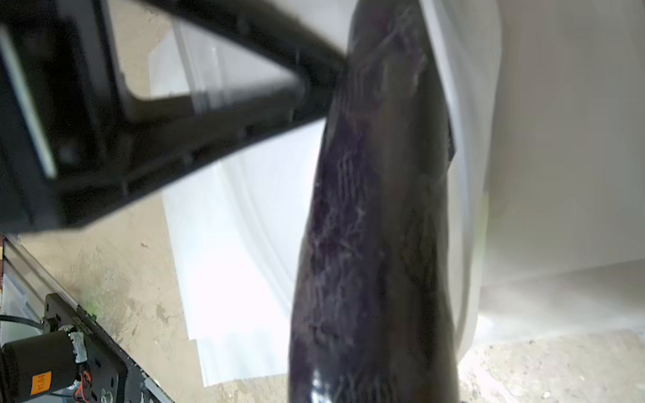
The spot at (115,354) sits 41.6 cm from the camera.
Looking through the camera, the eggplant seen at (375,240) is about 6.7 cm away.
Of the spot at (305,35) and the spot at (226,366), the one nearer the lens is the spot at (305,35).
